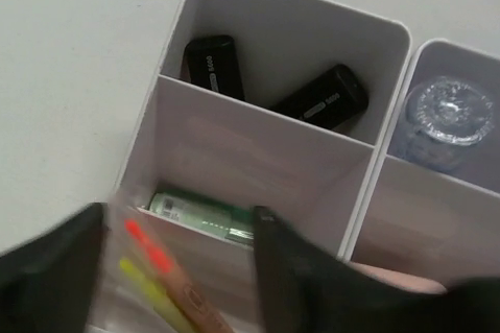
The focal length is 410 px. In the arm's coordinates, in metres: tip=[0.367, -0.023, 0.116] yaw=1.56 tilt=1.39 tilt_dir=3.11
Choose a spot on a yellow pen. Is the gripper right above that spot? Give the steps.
Yellow pen: at (149, 288)
Going straight down, the gripper lands at: (172, 234)
Offset right in the picture ≈ -0.007 m
Offset up in the picture ≈ -0.018 m
Picture right, in the arm's axes = (cos(yaw), sin(yaw)) = (cos(1.56), sin(1.56)) = (0.011, 1.000)
Picture up, in the arm's axes = (-sin(yaw), cos(yaw)) = (-1.000, 0.011)
Move = offset right * picture right + offset up * picture up = -0.007 * (0.011, 1.000) + (-0.018) * (-1.000, 0.011) = (0.018, -0.007) m
New position = tip + move = (0.367, -0.023) + (0.018, -0.007) = (0.385, -0.030) m
Distance to move = sqrt(0.018^2 + (-0.007)^2) = 0.019 m
Lined up (within 0.02 m)? 0.019 < 0.02, so yes
